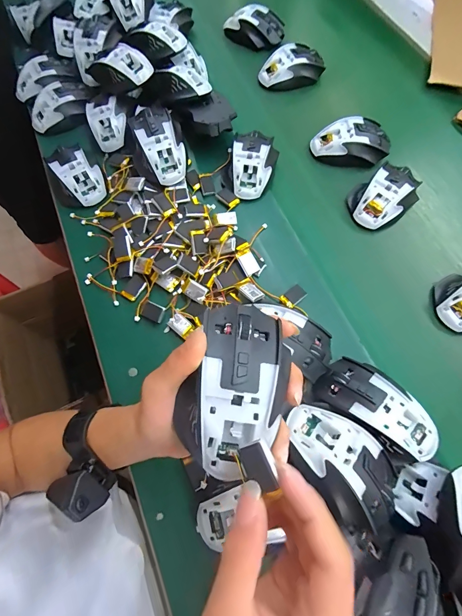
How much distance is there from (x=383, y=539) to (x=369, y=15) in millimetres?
995

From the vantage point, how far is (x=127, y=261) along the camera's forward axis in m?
0.410

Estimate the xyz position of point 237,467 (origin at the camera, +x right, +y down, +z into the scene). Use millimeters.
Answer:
(3, 105, 220)

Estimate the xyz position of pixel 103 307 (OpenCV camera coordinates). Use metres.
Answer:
(-0.169, -0.003, 0.413)

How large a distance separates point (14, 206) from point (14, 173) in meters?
0.095

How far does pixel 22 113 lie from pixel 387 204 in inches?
25.74

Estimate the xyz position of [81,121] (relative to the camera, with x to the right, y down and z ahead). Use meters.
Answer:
(-0.249, -0.310, 0.499)

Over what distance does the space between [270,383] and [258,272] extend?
8.81 inches

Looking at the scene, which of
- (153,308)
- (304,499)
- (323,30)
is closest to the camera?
(304,499)

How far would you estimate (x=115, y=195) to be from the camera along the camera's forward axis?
17.47 inches

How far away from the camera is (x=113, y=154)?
477 millimetres

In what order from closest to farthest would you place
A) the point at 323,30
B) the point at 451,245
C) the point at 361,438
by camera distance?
the point at 361,438
the point at 451,245
the point at 323,30

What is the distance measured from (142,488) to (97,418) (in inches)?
4.07

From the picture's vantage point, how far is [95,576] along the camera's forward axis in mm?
288

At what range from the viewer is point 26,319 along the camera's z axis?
2.706ft

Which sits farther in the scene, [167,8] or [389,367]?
[167,8]

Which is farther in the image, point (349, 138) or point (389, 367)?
point (349, 138)

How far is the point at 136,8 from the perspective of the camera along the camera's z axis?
0.508m

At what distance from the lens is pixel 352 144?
47.5 centimetres

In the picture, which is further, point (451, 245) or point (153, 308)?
point (451, 245)

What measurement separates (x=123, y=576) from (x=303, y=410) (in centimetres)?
22.4

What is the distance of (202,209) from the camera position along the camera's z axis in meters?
0.442

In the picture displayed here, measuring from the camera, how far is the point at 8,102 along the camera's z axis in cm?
53.1
